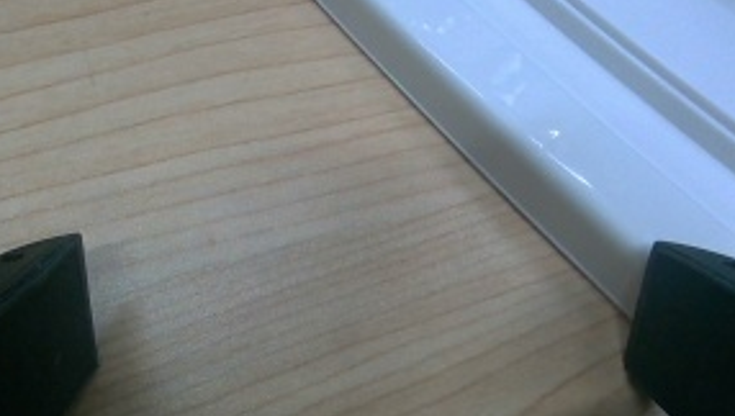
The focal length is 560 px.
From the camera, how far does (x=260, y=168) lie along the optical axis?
4.47 inches

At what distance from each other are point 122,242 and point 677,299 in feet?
0.304

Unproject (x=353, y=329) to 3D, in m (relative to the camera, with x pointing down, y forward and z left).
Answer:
(0.022, 0.100, 0.003)

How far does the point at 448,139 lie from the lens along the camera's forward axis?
0.122 m

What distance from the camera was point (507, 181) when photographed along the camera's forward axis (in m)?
0.117

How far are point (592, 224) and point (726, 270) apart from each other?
2.2 centimetres

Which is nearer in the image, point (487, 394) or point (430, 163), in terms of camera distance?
point (487, 394)

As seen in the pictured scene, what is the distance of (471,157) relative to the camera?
4.73 inches

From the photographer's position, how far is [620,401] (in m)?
0.099

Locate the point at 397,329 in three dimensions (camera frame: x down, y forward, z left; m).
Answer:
(0.022, 0.101, -0.005)

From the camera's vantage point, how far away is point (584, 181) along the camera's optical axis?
0.328 ft

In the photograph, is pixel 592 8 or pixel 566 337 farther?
pixel 592 8

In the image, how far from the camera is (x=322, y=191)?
0.113 m

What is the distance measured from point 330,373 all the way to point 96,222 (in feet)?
0.177

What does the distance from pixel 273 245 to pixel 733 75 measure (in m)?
0.099

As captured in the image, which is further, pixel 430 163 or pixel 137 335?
pixel 430 163

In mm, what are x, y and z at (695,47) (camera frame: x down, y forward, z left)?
(-34, 127, -69)

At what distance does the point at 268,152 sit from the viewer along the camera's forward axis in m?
0.116

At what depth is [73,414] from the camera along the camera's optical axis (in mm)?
87

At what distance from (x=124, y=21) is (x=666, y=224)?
0.121 metres

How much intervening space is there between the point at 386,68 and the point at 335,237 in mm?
44
